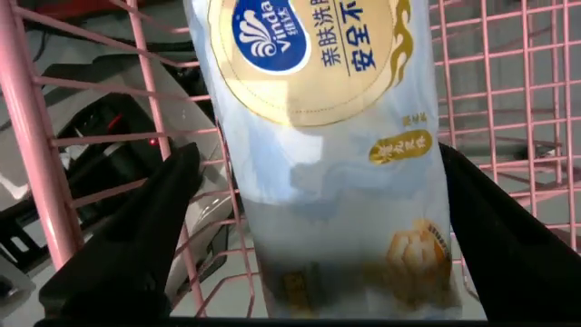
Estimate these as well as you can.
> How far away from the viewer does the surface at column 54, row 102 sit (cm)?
64.6
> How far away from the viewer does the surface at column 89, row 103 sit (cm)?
63.0
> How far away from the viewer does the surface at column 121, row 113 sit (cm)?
65.3
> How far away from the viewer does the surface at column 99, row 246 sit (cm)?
8.2
